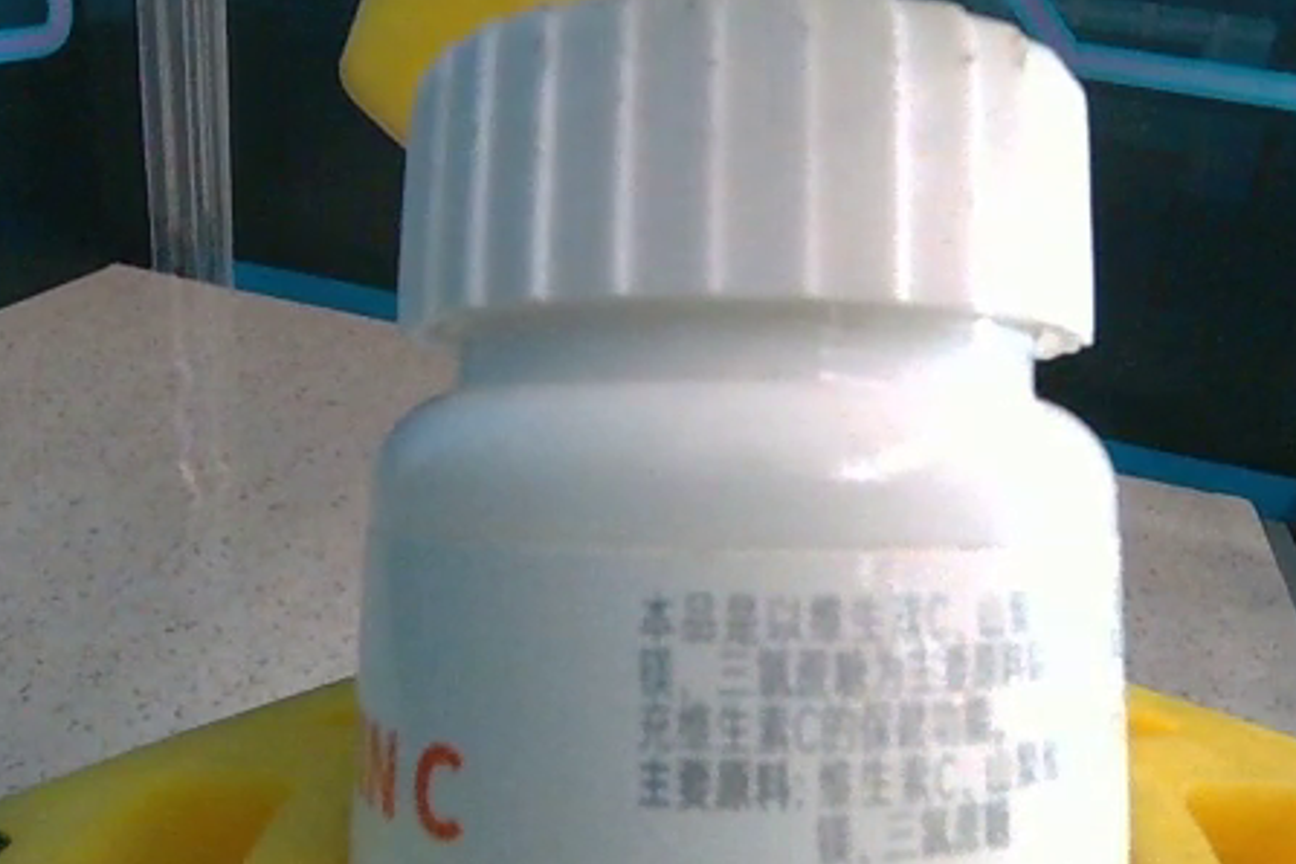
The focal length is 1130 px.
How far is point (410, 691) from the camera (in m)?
0.051
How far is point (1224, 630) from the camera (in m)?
0.483
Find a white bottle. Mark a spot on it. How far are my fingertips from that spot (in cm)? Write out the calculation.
Where the fingertips would meet: pixel (734, 726), depth ≈ 9.3 cm
White bottle: pixel (749, 488), depth ≈ 4.6 cm
Forward = object depth - fingertip depth = 4.6 - 9.3 = -4.7 cm
Right of the fingertips ≈ 0.0 cm
Down from the fingertips ≈ -2.7 cm
Total distance = √(forward² + right² + down²) = √((-4.7)² + 0.0² + (-2.7)²) = 5.4 cm
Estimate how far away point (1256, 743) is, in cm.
7.5
